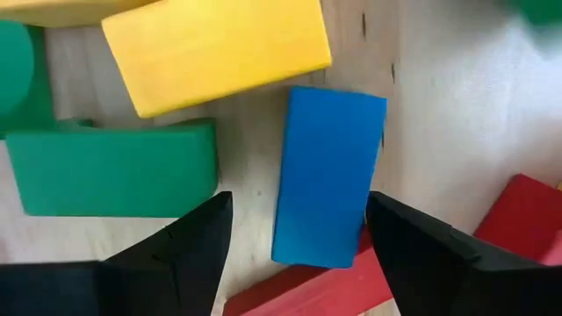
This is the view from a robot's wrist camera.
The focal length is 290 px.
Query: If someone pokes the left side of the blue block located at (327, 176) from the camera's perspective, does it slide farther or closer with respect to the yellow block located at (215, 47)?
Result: farther
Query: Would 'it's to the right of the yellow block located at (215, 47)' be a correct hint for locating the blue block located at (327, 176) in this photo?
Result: yes
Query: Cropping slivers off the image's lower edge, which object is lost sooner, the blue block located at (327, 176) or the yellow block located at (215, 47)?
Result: the blue block
